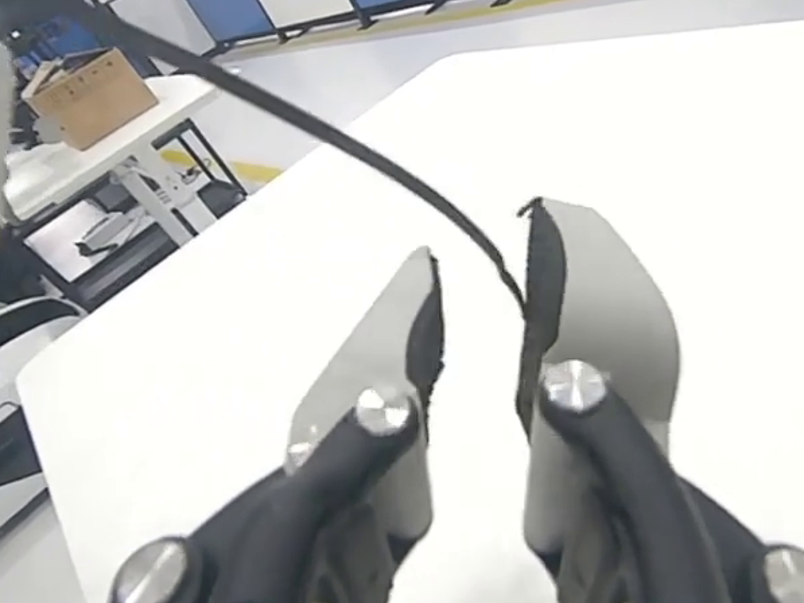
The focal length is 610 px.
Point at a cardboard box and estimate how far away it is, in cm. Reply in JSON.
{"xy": [94, 98], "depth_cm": 145.1}
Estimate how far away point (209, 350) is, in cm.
43.6
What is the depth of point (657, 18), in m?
2.16
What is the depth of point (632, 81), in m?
0.49
